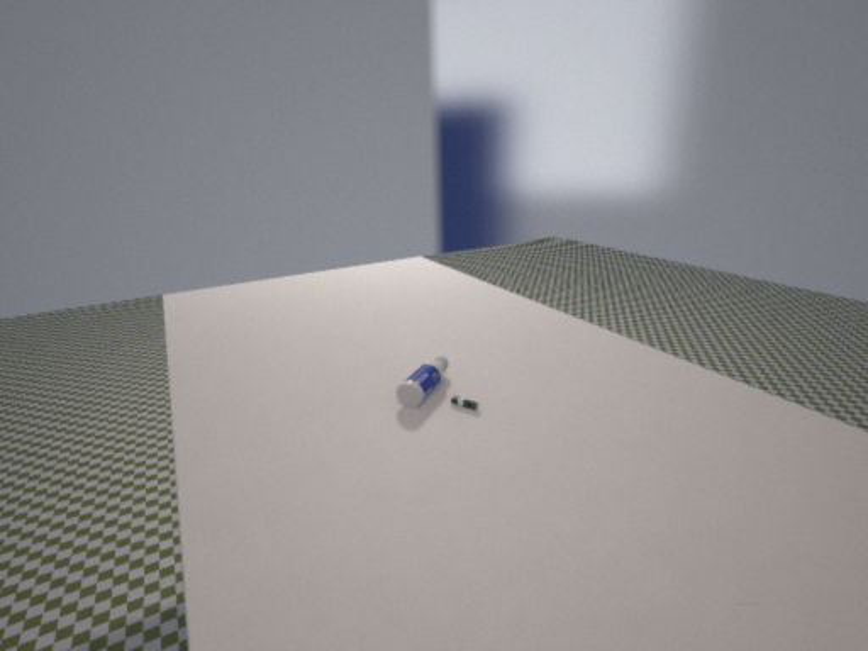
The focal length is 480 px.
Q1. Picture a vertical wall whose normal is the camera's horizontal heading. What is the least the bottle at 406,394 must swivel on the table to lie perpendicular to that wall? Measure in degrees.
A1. 26

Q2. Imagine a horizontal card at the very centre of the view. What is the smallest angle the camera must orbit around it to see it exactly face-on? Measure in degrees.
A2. 69

